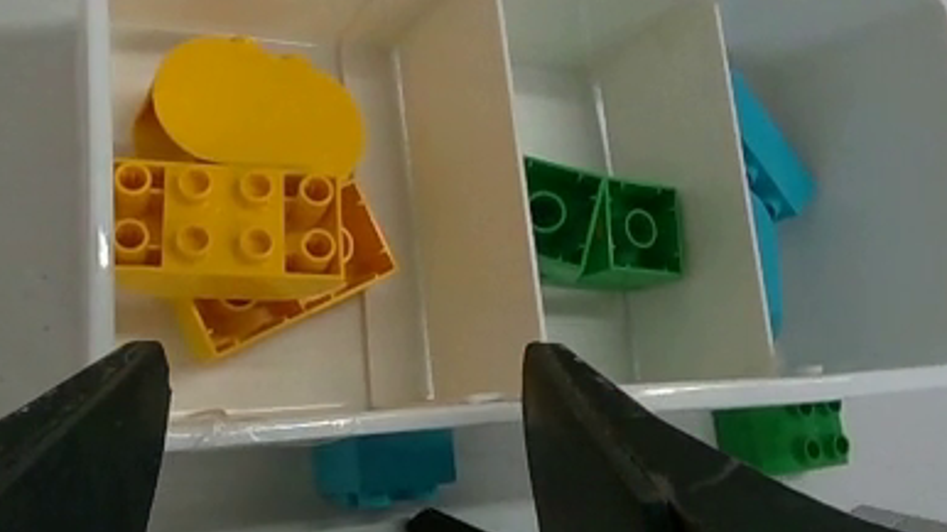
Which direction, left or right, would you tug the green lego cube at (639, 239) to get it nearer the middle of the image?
left
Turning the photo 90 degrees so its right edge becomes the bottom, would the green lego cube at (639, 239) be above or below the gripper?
below
